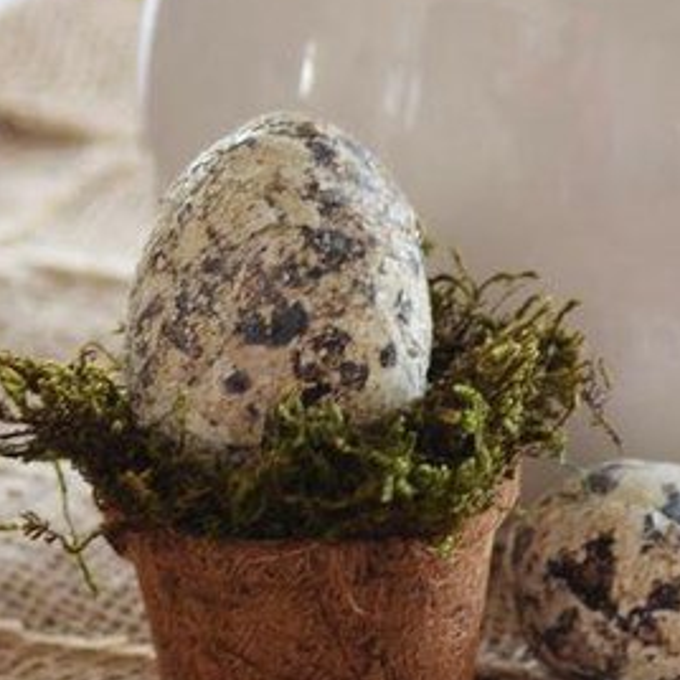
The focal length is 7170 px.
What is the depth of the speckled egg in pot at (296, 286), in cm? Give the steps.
Edges: (253, 122), (251, 447)
True size ≈ 3.0 cm
Apparent size = √((253 - 251)² + (447 - 122)²) = 325 px
Depth = focal length × true size / apparent size = 7170 × 3.0 / 325 = 66.2 cm
